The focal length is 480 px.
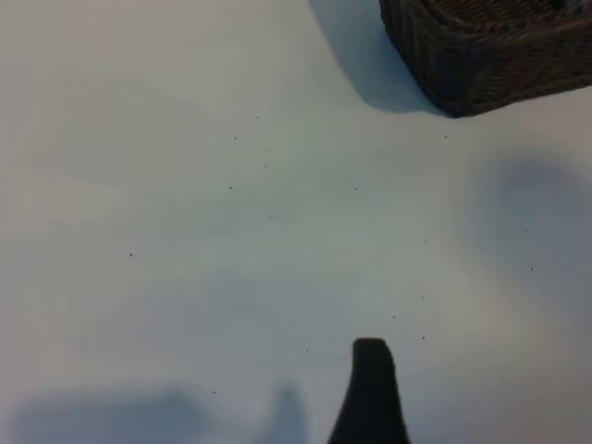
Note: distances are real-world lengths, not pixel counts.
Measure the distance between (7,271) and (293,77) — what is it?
277 millimetres

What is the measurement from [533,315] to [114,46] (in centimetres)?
42.5

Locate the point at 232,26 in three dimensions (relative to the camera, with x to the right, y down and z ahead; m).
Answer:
(-0.068, -0.180, 0.471)

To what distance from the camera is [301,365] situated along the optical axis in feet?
1.019

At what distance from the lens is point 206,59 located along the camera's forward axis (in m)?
0.448

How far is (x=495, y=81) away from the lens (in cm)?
37.4

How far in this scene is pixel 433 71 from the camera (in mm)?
379

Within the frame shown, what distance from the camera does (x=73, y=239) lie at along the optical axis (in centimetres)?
35.6

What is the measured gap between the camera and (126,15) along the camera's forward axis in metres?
0.479

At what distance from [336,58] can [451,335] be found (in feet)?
0.880

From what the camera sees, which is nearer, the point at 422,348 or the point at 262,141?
the point at 422,348

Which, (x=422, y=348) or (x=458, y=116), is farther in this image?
(x=458, y=116)

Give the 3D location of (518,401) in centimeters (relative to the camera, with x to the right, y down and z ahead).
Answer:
(13.5, 12.0, 30.0)

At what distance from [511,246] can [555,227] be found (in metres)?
0.040

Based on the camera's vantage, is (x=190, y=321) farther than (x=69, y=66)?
No

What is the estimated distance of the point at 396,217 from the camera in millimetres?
364

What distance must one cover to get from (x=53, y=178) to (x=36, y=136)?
4.9cm

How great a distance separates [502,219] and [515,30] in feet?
0.443

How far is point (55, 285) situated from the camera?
338mm

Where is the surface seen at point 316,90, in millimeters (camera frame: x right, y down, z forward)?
(13, -107, 429)

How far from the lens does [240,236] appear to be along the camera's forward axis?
1.171ft
